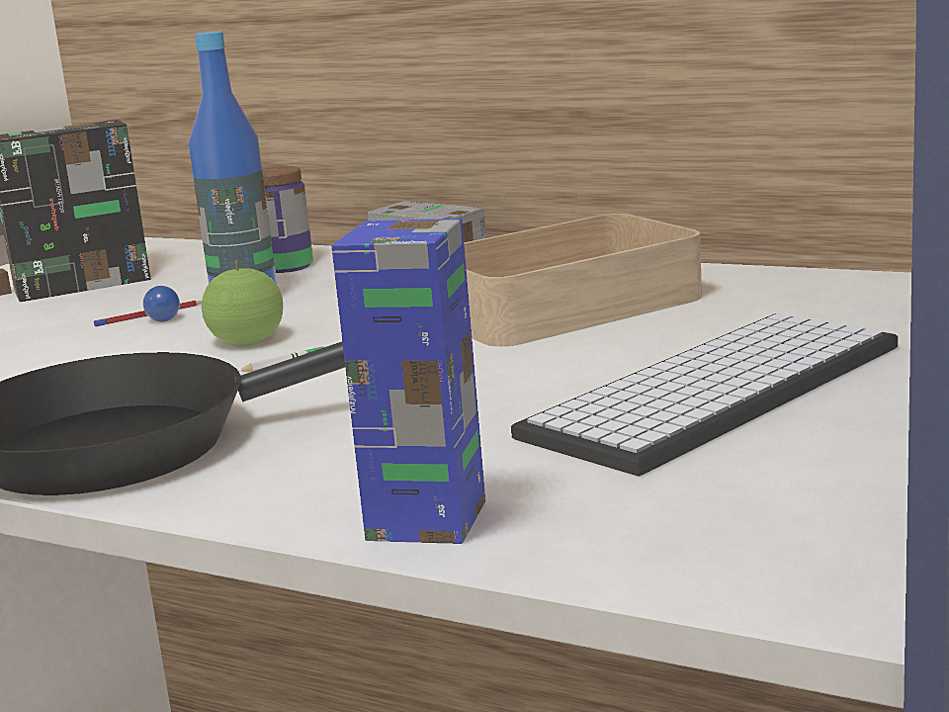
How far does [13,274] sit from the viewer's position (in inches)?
64.52

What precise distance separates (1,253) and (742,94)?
18.321ft

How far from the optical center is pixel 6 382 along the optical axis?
1.179 metres

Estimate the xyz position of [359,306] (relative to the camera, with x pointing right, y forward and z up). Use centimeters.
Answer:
(-7.3, 86.0, 3.2)

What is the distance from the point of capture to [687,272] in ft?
4.561

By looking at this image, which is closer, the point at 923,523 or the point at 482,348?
the point at 923,523

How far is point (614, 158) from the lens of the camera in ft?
5.138

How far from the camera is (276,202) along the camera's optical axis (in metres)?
1.639

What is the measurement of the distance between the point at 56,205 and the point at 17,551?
1.763 m

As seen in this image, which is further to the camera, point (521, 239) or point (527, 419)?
point (521, 239)

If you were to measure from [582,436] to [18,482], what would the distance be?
43.1 cm

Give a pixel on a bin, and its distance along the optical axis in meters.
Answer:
[581, 282], 1.329 meters

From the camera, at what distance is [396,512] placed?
2.956 ft

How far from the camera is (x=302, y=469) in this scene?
3.435 feet

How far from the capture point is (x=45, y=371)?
1.204m

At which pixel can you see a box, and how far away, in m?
[70,210], 1.632 m

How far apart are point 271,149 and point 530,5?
0.429m

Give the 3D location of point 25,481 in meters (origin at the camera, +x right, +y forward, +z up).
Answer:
(-0.341, 1.029, -0.095)

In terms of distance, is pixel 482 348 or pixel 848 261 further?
pixel 848 261
